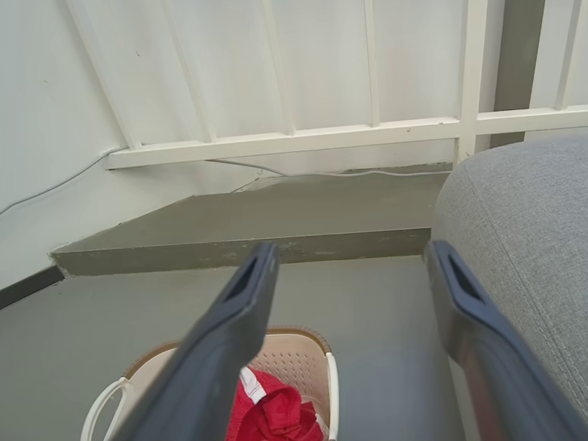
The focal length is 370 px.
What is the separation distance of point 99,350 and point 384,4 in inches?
39.51

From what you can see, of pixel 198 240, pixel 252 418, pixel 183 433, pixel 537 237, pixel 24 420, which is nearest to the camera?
pixel 183 433

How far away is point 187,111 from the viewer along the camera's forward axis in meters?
1.024

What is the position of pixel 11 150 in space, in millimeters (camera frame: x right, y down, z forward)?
(-601, -150, 849)

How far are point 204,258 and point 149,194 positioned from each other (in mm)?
281

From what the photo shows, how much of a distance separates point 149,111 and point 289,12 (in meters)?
0.433

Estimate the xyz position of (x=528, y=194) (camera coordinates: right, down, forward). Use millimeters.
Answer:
(246, -27, 362)

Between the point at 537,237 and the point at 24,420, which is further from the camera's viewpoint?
the point at 24,420

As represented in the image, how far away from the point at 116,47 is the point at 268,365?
0.785m

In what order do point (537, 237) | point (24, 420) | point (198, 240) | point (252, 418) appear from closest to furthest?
point (537, 237)
point (252, 418)
point (24, 420)
point (198, 240)

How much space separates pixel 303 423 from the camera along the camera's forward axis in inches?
18.87

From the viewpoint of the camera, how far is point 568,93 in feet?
2.367

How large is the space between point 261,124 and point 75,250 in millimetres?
584

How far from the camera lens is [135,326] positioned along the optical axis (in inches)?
31.46

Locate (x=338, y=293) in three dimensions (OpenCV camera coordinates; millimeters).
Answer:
(94, 152, 760)

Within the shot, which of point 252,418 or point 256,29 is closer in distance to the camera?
point 252,418

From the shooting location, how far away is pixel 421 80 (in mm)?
978

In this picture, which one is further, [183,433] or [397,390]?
[397,390]

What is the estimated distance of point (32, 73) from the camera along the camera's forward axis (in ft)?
2.692

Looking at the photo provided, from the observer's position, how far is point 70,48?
0.840 metres

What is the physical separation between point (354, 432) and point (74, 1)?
0.961 metres

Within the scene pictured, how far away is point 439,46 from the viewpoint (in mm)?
927

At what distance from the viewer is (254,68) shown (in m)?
1.031
